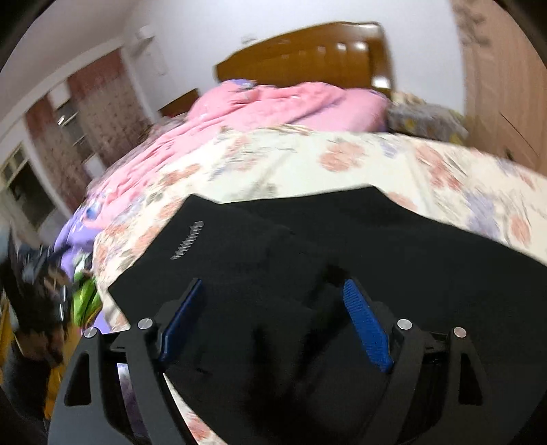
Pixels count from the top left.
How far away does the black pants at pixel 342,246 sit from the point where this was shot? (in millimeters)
Roughly 199 mm.
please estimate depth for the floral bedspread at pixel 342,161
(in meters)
Roughly 0.340 m.
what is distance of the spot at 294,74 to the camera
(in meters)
Roughly 1.385 m.
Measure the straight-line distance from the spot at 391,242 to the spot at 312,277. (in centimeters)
Roughly 8.7 cm.
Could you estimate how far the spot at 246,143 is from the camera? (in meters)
Roughly 0.580 m.
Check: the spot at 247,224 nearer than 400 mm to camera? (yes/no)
Yes.
